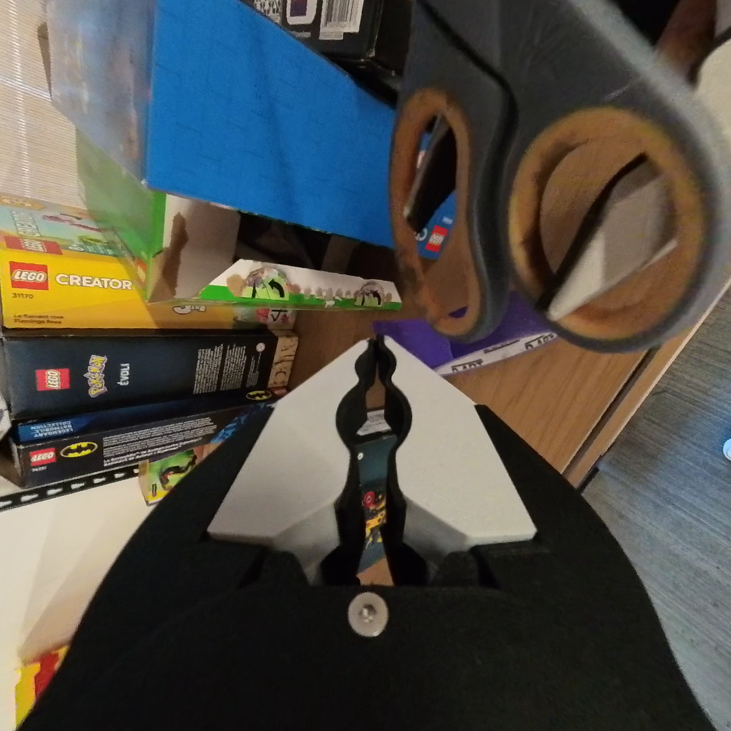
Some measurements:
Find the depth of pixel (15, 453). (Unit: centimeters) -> approx. 29.5 cm
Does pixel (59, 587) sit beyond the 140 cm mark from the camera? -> no
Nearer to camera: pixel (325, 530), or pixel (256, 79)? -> pixel (325, 530)
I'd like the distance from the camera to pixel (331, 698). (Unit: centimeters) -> approx. 4.2 cm
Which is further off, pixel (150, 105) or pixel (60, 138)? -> pixel (60, 138)
